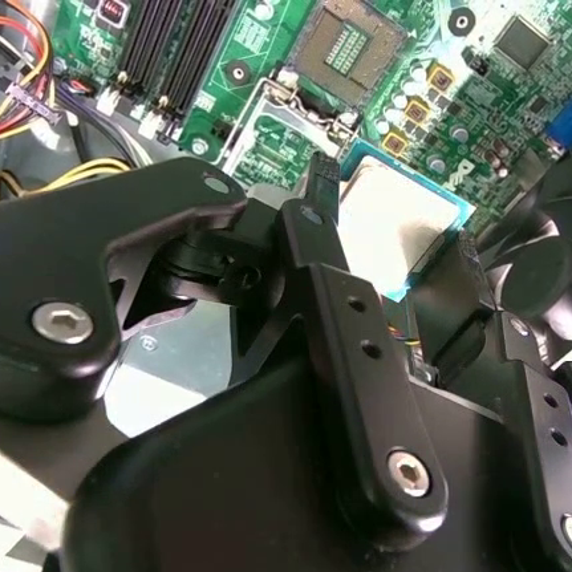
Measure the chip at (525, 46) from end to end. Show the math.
Physical size ≈ 2.1 cm
Endpoints: (504, 29), (539, 57)
Apparent size = √((539 - 504)² + (57 - 29)²) = 45 px
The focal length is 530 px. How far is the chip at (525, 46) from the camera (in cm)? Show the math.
Distance = focal length · physical size / apparent size = 530 · 2.1 / 45 = 24.7 cm
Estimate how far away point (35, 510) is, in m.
0.062
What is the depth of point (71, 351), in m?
0.063
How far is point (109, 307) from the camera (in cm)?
7.1
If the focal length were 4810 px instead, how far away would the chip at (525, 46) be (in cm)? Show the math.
Distance = focal length · physical size / apparent size = 4810 · 2.1 / 45 = 224.5 cm
